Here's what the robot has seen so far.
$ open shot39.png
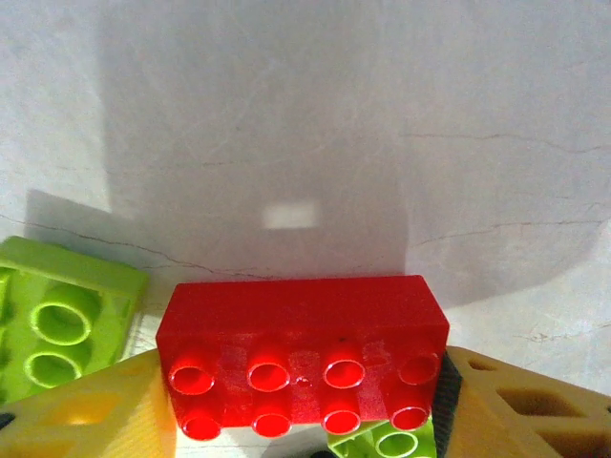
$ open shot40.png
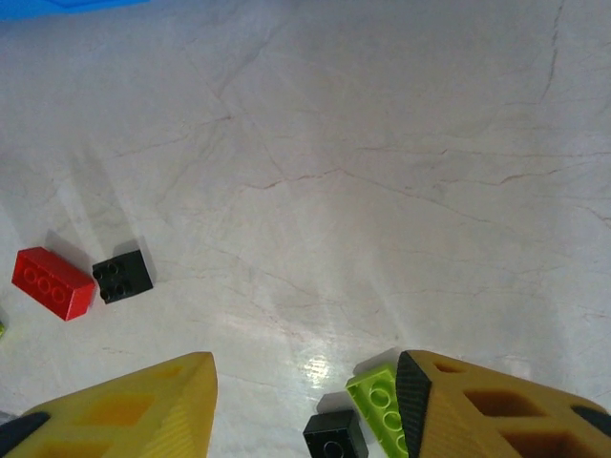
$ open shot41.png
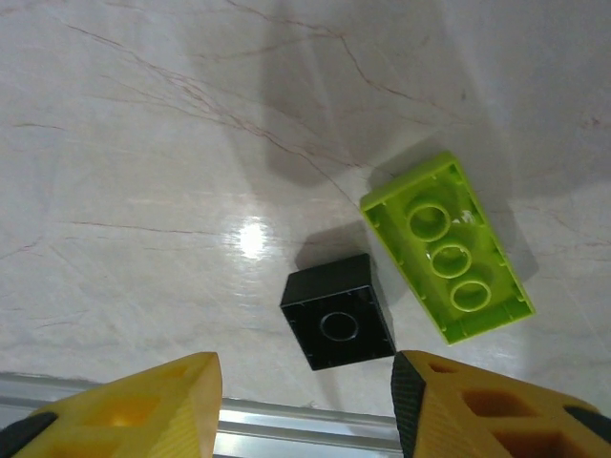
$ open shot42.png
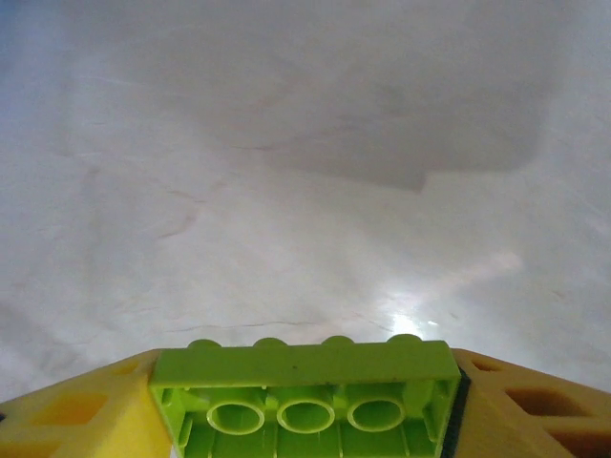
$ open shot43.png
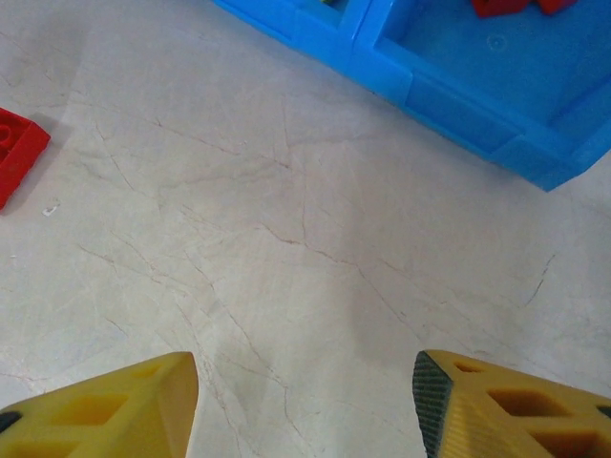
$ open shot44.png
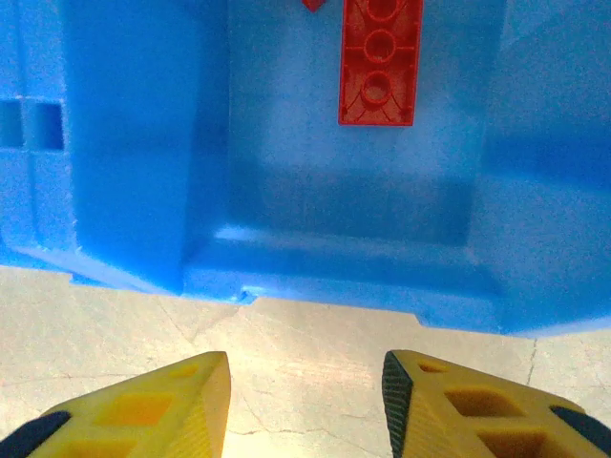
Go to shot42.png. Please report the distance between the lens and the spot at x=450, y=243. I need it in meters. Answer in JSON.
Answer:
{"value_m": 0.148}
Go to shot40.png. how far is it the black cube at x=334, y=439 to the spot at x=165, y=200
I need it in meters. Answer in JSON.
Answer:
{"value_m": 0.198}
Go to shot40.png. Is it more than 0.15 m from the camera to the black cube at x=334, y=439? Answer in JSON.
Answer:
{"value": true}
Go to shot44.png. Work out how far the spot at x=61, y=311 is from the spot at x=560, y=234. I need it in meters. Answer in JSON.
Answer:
{"value_m": 0.267}
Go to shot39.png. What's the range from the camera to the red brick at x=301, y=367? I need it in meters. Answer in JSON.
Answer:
{"value_m": 0.086}
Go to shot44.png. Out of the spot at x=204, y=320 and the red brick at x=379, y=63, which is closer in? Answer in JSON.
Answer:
{"value": "red brick at x=379, y=63"}
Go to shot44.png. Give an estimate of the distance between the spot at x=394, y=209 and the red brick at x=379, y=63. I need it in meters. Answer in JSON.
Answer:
{"value_m": 0.070}
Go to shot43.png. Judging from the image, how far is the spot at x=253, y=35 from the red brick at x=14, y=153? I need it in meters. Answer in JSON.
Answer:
{"value_m": 0.186}
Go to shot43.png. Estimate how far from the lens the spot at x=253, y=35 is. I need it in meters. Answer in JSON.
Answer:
{"value_m": 0.291}
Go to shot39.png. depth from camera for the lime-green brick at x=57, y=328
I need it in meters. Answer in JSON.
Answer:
{"value_m": 0.091}
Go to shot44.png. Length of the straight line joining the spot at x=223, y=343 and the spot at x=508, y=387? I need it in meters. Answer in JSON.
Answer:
{"value_m": 0.181}
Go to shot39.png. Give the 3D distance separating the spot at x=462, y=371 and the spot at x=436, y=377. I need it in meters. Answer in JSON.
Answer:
{"value_m": 0.010}
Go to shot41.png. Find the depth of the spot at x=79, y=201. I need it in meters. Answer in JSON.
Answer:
{"value_m": 0.143}
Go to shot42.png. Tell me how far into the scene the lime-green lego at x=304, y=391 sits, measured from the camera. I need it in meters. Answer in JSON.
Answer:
{"value_m": 0.079}
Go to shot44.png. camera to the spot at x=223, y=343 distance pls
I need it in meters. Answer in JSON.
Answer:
{"value_m": 0.224}
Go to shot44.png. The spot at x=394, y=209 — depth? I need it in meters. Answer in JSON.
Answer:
{"value_m": 0.190}
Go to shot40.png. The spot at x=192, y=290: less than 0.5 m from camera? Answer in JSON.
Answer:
{"value": true}
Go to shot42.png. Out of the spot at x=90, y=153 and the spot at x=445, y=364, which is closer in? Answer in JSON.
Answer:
{"value": "spot at x=445, y=364"}
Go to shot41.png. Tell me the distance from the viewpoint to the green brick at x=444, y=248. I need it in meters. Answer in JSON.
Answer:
{"value_m": 0.124}
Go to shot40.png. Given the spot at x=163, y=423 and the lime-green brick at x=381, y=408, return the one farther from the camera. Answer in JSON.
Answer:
{"value": "lime-green brick at x=381, y=408"}
